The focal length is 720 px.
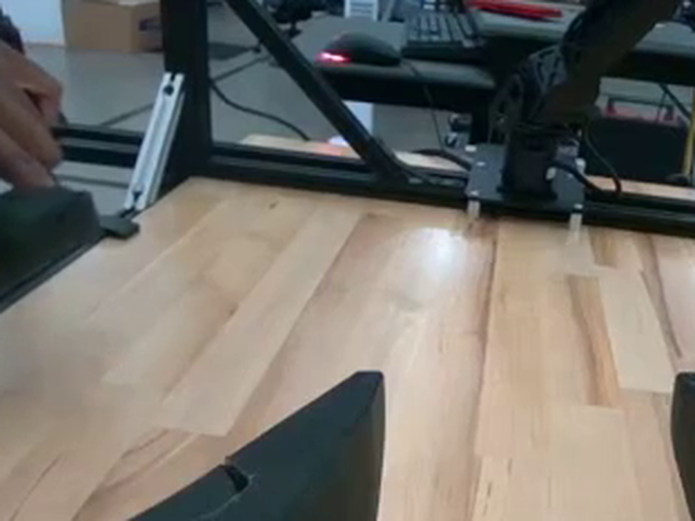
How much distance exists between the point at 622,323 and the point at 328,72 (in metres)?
0.720

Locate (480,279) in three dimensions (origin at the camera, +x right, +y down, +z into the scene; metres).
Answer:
(0.115, 0.016, 0.607)

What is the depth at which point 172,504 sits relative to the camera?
6.8 cm

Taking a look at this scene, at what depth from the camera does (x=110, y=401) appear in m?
0.445

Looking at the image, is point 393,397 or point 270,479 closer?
point 270,479

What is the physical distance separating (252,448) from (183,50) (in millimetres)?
726

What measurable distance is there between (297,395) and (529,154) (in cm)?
40.6

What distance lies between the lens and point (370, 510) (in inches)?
3.73

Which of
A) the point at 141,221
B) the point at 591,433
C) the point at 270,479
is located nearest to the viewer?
the point at 270,479

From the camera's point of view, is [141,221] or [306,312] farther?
[141,221]

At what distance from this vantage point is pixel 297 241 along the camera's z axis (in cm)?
66.5

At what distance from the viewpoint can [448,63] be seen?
1171 mm

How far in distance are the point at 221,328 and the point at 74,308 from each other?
4.18 inches

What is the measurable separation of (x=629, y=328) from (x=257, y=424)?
0.970 ft

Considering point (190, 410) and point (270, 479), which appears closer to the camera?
point (270, 479)

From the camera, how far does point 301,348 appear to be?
0.502m

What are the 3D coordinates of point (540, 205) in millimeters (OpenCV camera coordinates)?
(202, -57, 729)

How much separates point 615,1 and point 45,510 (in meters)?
0.532

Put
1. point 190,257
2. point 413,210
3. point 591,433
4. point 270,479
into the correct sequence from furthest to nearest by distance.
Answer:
point 413,210 > point 190,257 > point 591,433 > point 270,479

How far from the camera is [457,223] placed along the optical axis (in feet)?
2.369

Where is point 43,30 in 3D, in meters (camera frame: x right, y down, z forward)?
(-1.734, -1.342, 4.557)

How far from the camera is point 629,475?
1.269ft

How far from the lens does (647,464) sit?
0.394 metres
